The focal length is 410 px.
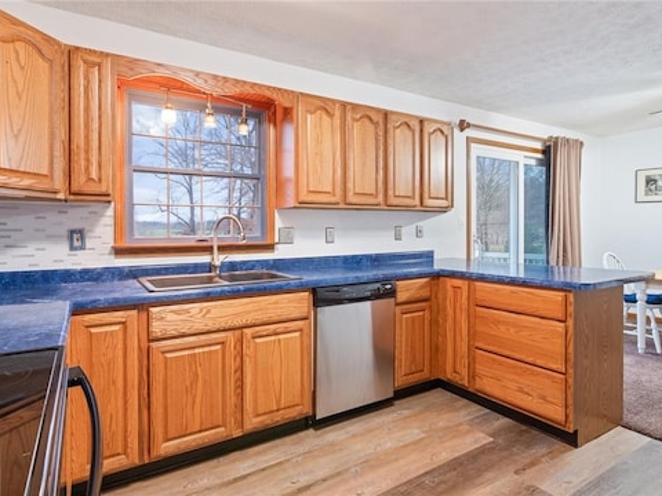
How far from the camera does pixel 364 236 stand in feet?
11.0

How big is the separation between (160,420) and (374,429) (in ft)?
4.00

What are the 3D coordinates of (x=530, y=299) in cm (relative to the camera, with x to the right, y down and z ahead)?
(117, 30, 241)

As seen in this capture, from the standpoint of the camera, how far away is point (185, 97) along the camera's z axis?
2622 millimetres

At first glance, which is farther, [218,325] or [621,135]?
[621,135]

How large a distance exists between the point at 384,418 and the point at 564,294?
4.26 ft

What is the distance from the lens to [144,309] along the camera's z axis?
189 centimetres

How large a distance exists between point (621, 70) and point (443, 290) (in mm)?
2179

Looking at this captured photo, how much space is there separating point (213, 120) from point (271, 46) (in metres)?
0.63

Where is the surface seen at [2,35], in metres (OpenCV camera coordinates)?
(-1.38, -0.89, 1.67)

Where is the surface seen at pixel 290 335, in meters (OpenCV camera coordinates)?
(-0.23, 0.50, 2.32)

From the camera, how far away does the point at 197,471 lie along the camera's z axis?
203cm

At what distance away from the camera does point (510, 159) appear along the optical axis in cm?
441

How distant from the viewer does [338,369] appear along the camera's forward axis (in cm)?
249

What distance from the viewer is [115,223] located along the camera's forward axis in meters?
2.35

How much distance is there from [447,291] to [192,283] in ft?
5.71

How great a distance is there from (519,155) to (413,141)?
1.88 meters

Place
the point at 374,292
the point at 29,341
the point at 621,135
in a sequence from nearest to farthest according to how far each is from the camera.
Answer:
the point at 29,341
the point at 374,292
the point at 621,135

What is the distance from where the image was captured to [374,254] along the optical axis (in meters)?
3.38

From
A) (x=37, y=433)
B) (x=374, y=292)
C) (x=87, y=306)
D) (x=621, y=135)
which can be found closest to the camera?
(x=37, y=433)

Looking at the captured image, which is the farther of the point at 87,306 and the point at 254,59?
the point at 254,59

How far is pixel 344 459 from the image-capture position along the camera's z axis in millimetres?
2127

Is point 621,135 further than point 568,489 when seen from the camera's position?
Yes
